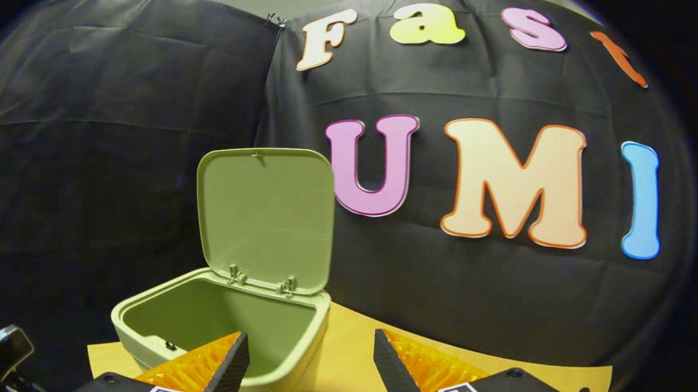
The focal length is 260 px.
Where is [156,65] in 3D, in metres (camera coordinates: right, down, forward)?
(-0.623, -0.550, 0.557)

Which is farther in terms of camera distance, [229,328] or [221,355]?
[229,328]

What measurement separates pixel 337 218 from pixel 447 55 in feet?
2.235

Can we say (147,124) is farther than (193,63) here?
No

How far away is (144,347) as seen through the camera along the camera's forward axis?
0.401 ft

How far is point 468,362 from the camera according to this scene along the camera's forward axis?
0.465 m

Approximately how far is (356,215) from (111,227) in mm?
799

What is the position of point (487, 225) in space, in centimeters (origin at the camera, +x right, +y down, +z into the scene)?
(32.7, 6.8, 51.8)

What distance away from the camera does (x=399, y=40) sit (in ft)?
2.180

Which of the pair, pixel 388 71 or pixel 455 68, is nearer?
pixel 455 68

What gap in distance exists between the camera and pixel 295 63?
0.940 metres

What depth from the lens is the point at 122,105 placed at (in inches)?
19.68

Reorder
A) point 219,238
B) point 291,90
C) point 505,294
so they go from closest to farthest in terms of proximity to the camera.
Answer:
point 219,238 → point 505,294 → point 291,90

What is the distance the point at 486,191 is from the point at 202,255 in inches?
36.50

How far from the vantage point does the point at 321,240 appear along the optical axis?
0.289m

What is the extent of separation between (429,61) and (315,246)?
673 millimetres

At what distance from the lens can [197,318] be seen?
28.5 cm

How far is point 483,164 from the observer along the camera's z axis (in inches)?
20.79

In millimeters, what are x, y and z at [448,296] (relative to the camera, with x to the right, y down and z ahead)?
(267, 283, 567)

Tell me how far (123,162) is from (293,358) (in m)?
0.803

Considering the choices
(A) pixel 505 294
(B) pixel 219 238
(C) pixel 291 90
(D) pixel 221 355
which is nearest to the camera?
(D) pixel 221 355

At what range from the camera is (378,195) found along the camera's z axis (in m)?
0.703

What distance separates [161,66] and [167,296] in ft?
2.809
